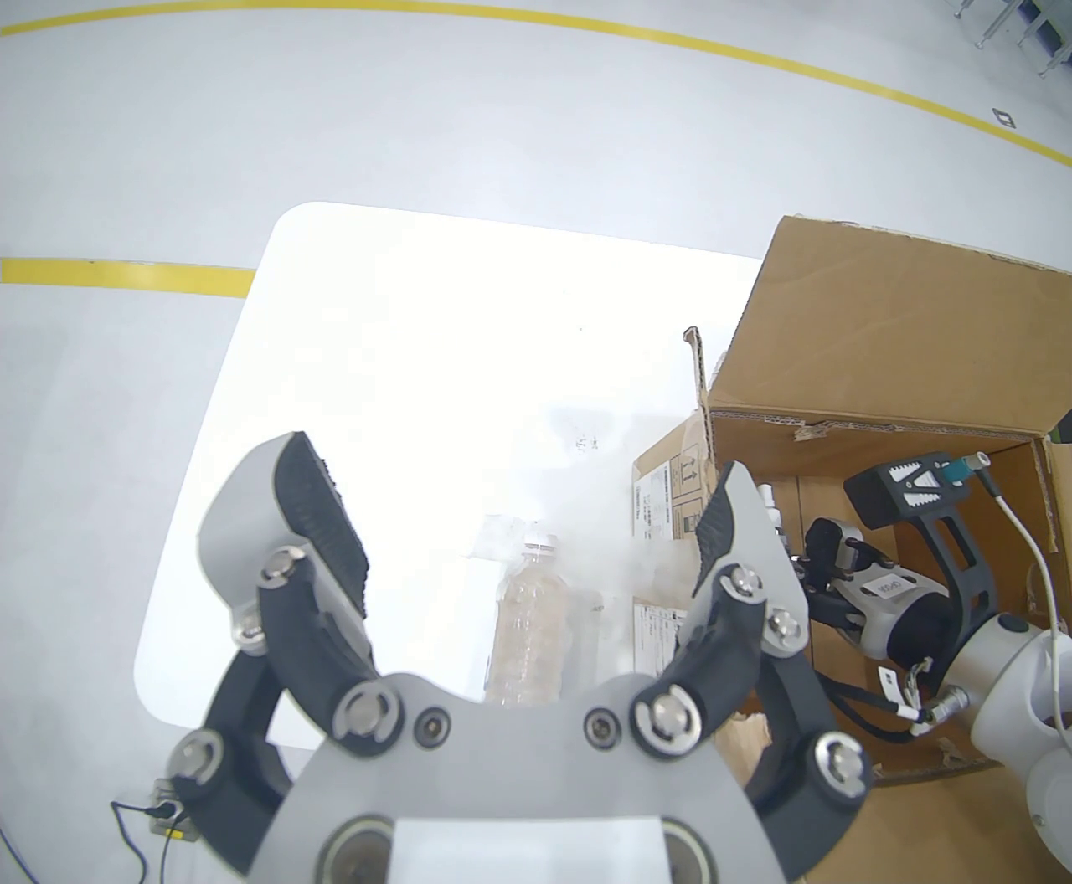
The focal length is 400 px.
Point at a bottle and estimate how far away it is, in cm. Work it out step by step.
Position in the image: (530, 645)
Endpoints: (497, 615), (566, 626)
Size in the image = √((566 - 497)² + (626 - 615)²) = 70 px
Physical size ≈ 6.3 cm
Distance = focal length × physical size / size in the image = 400 × 6.3 / 70 = 36.0 cm
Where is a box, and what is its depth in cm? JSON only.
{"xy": [873, 348], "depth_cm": 24.5}
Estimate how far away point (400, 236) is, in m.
0.490
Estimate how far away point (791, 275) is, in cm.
22.0
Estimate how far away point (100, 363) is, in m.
1.067
